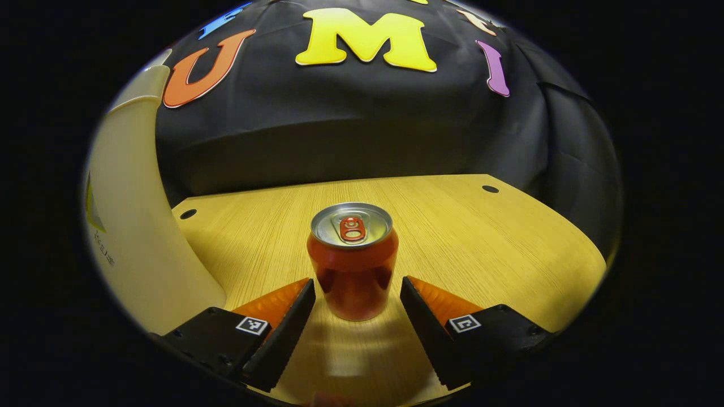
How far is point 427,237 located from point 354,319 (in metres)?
0.167

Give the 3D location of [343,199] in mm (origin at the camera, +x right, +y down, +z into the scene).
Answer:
(-34, -18, 363)

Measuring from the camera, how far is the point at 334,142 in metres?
0.375

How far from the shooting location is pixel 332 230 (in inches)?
4.13

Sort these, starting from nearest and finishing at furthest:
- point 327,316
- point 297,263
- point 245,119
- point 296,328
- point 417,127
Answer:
point 296,328 < point 327,316 < point 297,263 < point 245,119 < point 417,127

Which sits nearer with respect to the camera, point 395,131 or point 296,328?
point 296,328

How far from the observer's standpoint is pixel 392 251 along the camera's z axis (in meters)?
0.107

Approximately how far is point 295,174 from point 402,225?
29.0 centimetres

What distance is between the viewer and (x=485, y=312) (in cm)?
6.4

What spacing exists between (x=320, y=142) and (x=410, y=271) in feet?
1.102

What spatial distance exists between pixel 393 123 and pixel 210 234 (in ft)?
1.502

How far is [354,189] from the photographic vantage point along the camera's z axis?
40.6 centimetres

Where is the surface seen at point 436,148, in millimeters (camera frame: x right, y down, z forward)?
(195, -173, 413)

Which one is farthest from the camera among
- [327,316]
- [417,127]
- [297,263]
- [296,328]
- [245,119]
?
[417,127]

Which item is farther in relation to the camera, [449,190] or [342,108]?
[449,190]

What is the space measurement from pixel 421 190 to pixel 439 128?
0.617ft

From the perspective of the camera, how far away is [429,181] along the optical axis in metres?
0.433

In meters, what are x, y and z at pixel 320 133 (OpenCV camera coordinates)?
(-0.086, -0.181, 0.353)

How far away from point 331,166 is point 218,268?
34.2cm

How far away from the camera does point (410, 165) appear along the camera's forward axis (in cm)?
43.6

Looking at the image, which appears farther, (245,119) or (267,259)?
(245,119)

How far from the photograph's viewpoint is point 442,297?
3.89 inches

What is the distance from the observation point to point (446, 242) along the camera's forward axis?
0.231m
